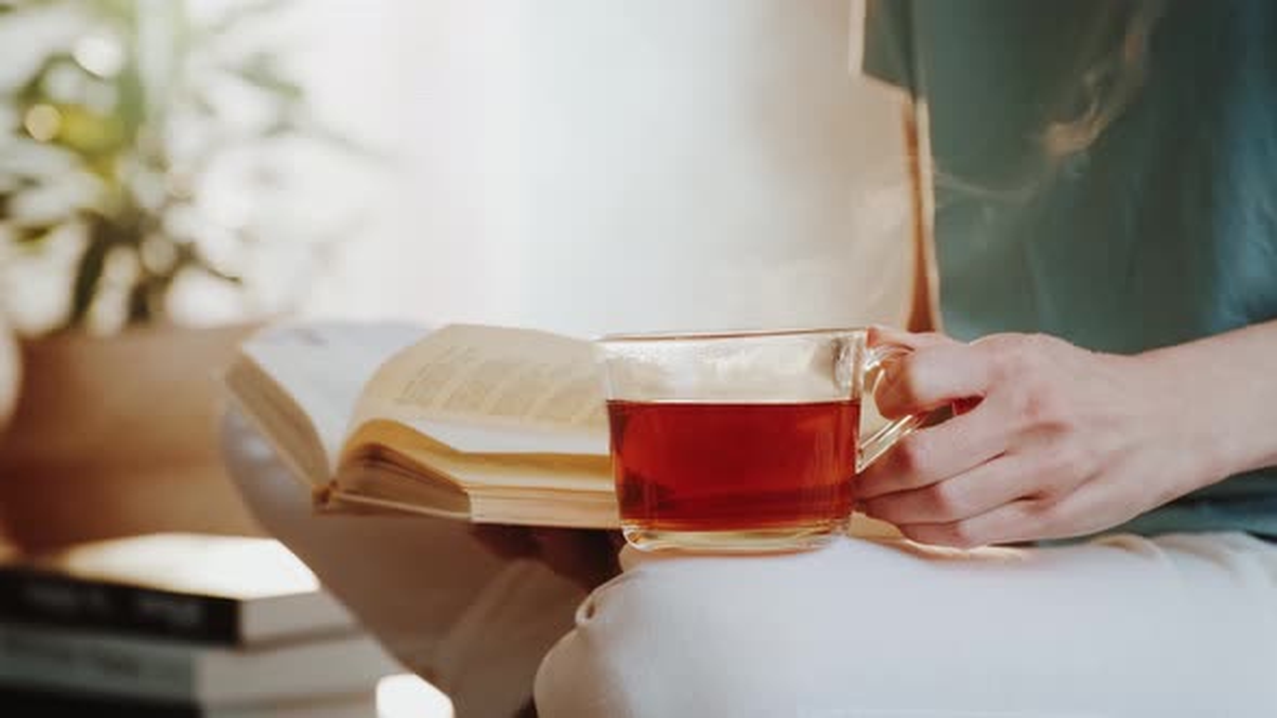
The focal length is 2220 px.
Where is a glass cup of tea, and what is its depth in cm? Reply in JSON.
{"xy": [743, 433], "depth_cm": 81.8}
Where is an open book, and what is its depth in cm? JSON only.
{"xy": [433, 420], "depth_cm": 94.3}
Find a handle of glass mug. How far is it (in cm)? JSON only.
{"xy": [869, 390], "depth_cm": 89.6}
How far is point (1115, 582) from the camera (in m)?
0.855
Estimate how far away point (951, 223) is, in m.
1.148
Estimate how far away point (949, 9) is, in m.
1.167
